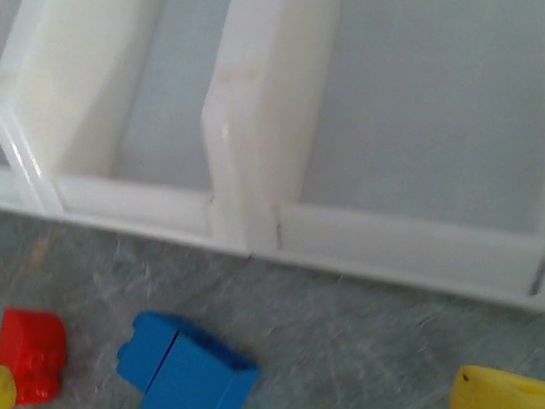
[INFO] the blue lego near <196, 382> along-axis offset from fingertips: 6.5 cm
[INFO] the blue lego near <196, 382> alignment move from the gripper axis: left: 1.5 cm / down: 6.6 cm
